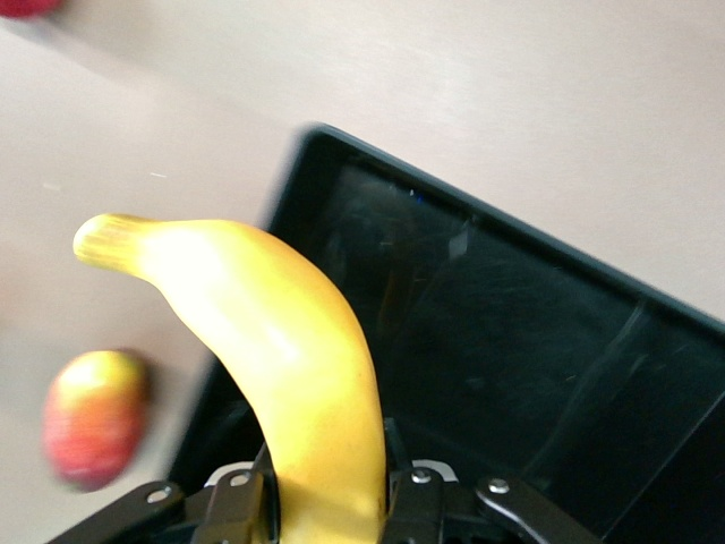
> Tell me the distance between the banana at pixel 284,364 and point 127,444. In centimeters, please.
29.7 centimeters
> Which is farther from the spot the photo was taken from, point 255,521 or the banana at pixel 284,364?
The banana at pixel 284,364
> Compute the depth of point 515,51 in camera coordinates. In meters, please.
0.266 meters
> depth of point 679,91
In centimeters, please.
26.0 centimeters
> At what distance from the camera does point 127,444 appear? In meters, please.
0.341 meters
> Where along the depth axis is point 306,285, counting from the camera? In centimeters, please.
12.8 centimeters
